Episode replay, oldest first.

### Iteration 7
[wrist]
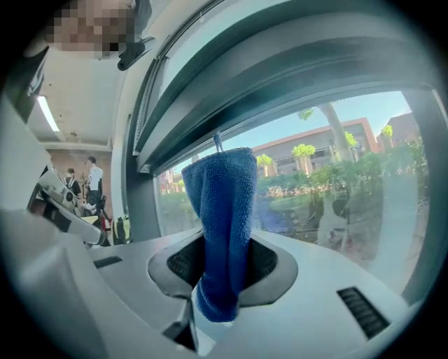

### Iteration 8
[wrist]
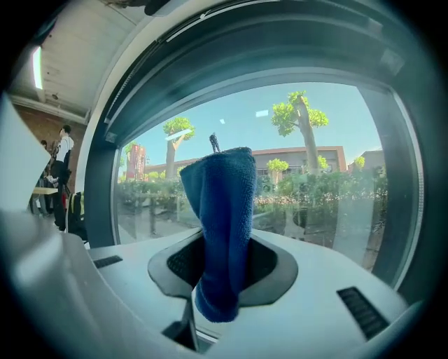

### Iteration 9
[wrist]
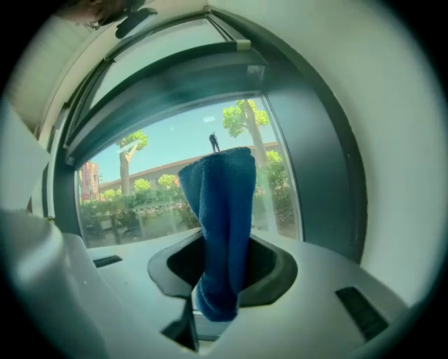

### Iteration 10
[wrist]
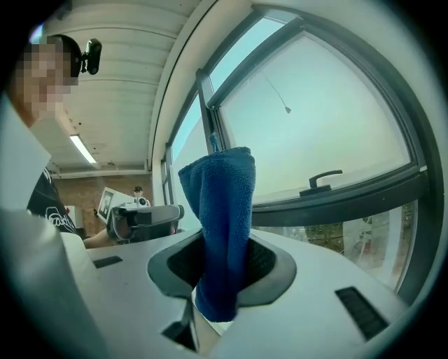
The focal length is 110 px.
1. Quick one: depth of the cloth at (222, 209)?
About 0.077 m.
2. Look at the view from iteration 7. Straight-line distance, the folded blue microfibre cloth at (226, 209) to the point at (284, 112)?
Estimated: 0.161 m.
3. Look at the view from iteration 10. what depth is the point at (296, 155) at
Around 0.441 m.
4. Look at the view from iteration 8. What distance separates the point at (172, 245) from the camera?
The camera is 0.062 m from the point at (172, 245).
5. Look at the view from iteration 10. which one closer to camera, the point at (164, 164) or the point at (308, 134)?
The point at (308, 134), by the look of it.
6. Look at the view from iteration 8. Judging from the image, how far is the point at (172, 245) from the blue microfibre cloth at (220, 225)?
It comes to 0.037 m.
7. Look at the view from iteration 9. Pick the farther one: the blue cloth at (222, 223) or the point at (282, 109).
Looks like the point at (282, 109).
